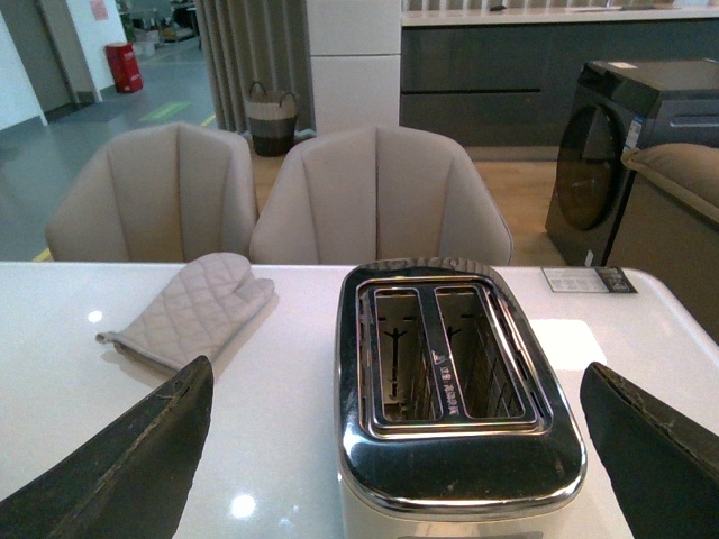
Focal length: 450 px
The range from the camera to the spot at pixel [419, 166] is 89 cm.
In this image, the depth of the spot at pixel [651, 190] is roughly 144 cm.
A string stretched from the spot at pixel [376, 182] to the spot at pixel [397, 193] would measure 5 cm.
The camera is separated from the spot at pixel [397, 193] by 90 cm.
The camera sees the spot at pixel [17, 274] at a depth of 78 cm.
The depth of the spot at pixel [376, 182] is 90 cm.
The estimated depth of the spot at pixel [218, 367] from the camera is 58 cm.
